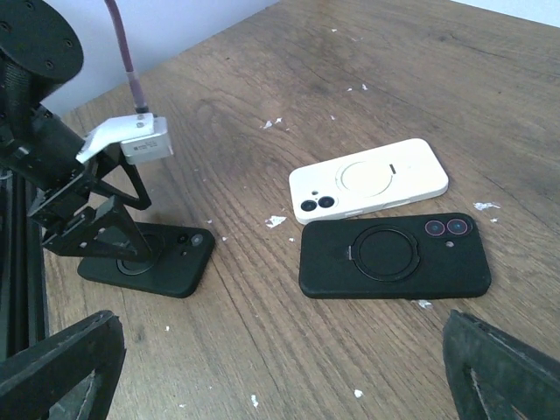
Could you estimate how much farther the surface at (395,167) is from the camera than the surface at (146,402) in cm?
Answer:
about 6.8 centimeters
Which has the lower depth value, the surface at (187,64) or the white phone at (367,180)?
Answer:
the white phone at (367,180)
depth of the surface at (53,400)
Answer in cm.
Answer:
about 6.8 centimeters
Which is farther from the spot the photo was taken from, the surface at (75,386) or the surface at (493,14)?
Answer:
the surface at (493,14)
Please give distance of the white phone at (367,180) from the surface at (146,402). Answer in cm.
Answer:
about 28.0 centimeters
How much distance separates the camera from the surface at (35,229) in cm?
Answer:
about 45.5 centimeters
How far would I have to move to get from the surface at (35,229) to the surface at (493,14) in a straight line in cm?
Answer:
about 71.1 centimeters
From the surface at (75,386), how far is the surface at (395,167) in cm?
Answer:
about 32.6 centimeters
